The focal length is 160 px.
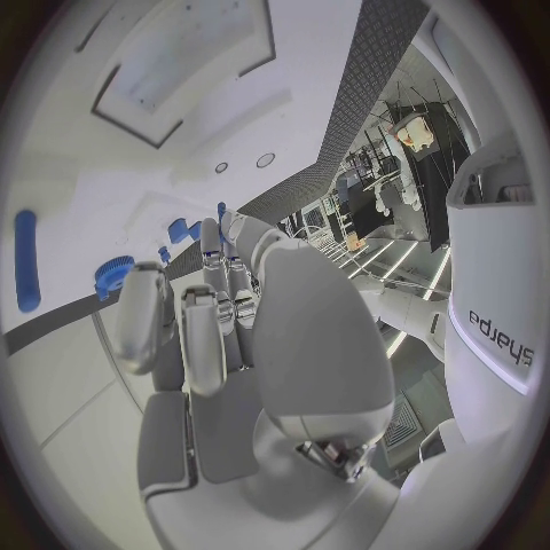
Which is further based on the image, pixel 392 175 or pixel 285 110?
pixel 392 175

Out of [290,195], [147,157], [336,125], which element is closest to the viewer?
[147,157]

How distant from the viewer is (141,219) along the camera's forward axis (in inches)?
4.50

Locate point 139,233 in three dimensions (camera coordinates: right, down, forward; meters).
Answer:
(-0.141, -0.036, 0.130)

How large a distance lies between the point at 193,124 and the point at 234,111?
0.089 feet

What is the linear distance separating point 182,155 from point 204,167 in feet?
0.09

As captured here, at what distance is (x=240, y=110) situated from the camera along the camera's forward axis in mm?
77

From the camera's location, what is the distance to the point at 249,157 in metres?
0.13

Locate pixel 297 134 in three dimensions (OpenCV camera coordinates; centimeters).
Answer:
(2.9, -11.7, 13.5)

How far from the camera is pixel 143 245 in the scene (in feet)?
0.53

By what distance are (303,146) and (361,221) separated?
2621 millimetres

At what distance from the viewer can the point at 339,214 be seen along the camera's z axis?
2.88 metres

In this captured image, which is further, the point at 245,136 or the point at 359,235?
the point at 359,235

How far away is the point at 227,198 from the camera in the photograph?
0.19 metres

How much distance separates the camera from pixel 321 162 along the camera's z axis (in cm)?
24.0

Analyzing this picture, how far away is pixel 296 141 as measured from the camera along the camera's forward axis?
14.6 cm

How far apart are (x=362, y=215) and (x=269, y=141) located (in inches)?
104.47
